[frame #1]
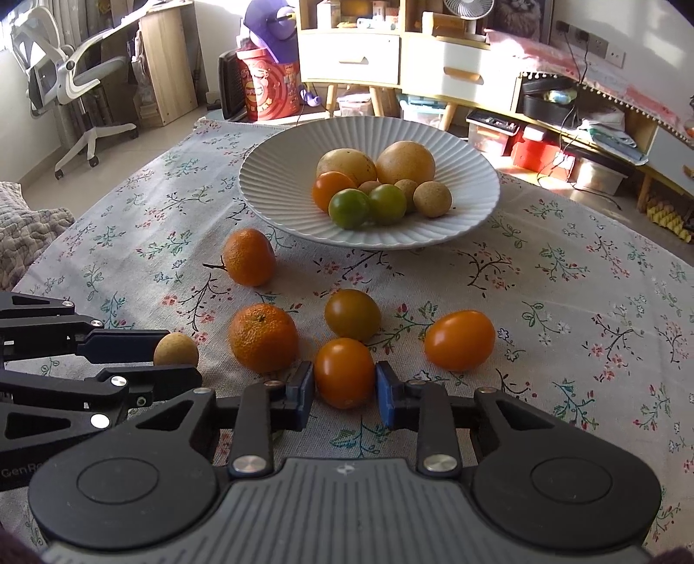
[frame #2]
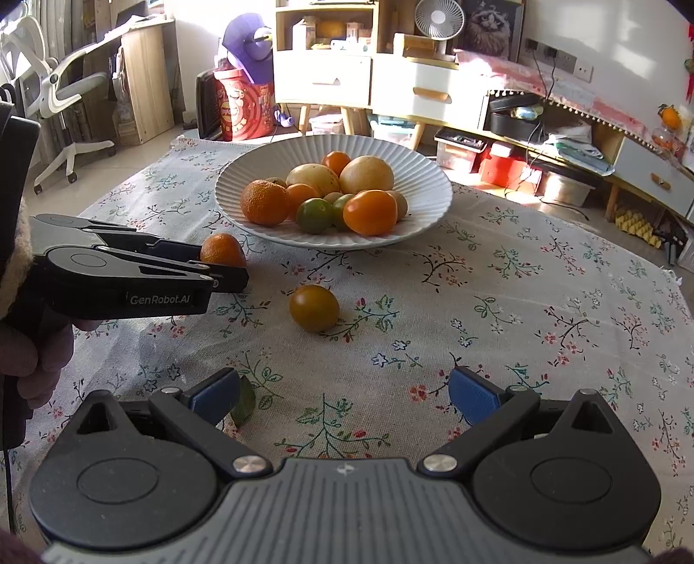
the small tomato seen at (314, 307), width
3.1cm
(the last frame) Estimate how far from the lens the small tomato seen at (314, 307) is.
19.2cm
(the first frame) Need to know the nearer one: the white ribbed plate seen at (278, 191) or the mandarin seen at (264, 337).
the mandarin
